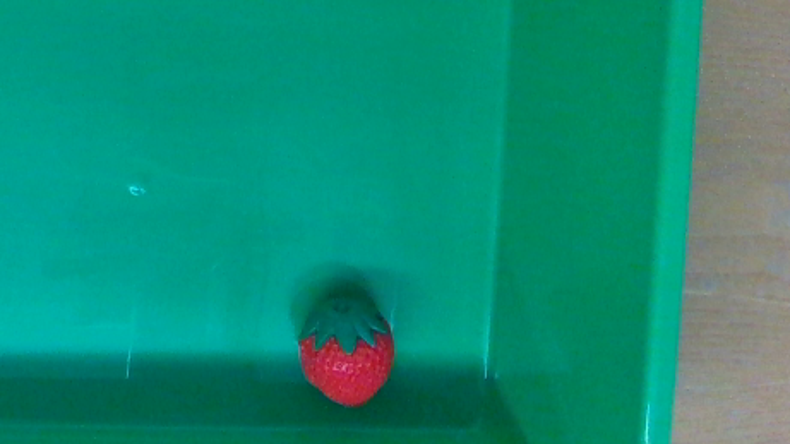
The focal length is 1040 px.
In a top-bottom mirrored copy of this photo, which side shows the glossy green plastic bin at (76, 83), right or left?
left
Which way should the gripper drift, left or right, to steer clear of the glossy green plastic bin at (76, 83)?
right
